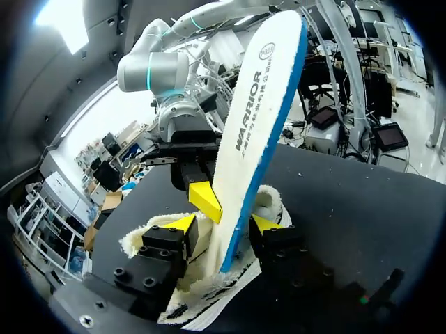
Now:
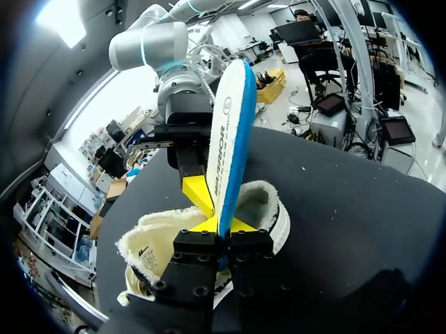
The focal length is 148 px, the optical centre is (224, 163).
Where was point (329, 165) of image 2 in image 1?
[324, 170]
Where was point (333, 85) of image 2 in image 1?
[326, 99]
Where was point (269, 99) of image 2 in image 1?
hidden
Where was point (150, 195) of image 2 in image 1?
[150, 206]
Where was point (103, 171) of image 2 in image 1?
[98, 183]
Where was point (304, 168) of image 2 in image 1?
[301, 174]
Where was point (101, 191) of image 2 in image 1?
[95, 203]
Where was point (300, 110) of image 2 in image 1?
[294, 125]
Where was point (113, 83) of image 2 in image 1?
[112, 94]
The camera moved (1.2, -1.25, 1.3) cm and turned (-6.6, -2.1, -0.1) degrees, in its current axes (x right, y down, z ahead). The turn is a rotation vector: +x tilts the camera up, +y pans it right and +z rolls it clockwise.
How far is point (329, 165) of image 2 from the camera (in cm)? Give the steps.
In image 1: (324, 170)
Lens distortion: too large to triangulate
Depth by eye ≈ 16.0 cm
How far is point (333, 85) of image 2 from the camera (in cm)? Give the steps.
In image 1: (326, 99)
Lens distortion: too large to triangulate
Depth by eye ≈ 140.8 cm
